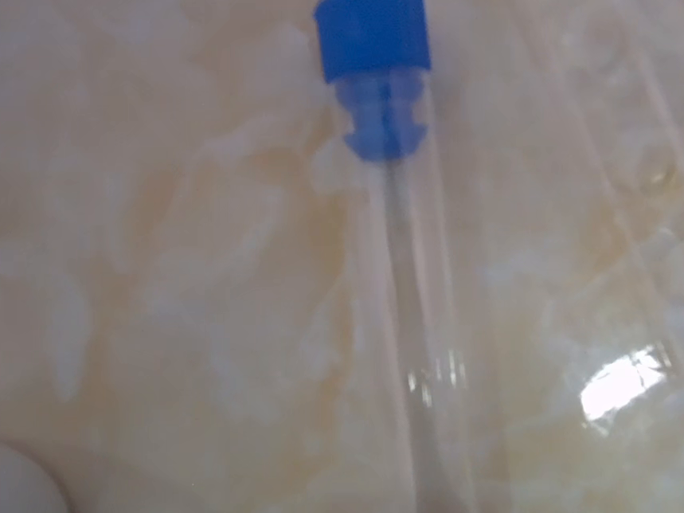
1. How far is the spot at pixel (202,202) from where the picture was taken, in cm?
9.3cm.
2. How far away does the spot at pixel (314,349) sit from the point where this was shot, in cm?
9.2cm.
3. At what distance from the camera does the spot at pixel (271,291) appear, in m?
0.092m.
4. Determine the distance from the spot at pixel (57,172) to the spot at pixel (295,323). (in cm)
4.4cm.
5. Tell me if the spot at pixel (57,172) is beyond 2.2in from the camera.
Yes.
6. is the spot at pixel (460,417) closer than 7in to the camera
Yes.
